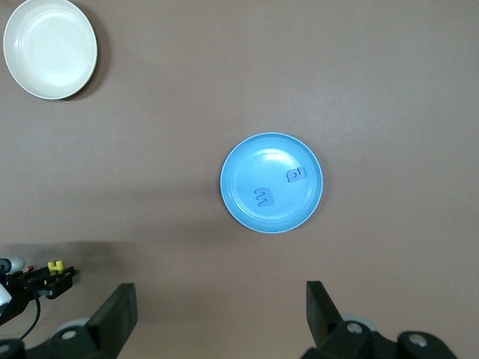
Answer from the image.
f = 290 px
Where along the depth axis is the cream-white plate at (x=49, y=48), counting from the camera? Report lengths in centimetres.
Roughly 59.4 centimetres from the viewpoint.
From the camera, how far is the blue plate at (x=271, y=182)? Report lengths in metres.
0.578 metres or so.
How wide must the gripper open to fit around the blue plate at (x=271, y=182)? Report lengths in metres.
It's about 0.199 metres across.
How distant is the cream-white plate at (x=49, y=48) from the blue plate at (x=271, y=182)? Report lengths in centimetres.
Somewhere around 53.5 centimetres.
